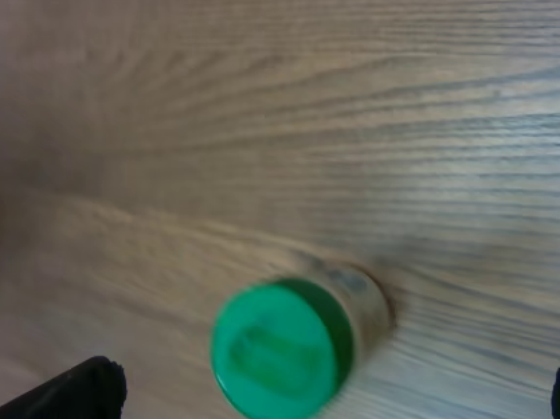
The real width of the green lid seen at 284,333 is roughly 6.8 cm.
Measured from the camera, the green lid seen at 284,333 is 19.1 cm away.
